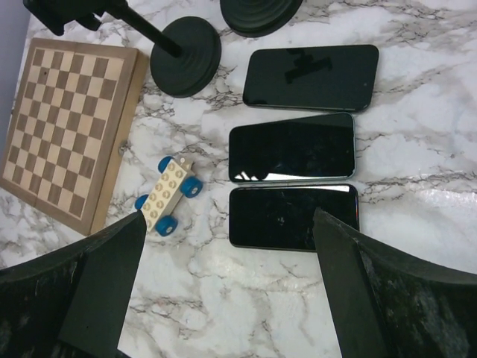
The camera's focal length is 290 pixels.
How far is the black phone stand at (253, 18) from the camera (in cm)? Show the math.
Real span ≈ 8.8 cm
Endpoints: (223, 18), (291, 18)
Span in pixels = 291 - 223 = 68 px
Depth = focal length * real span / span in pixels = 290 * 8.8 / 68 = 37.5 cm
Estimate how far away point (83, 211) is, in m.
0.443
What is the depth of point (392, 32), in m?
0.299
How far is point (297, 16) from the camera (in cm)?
34.6
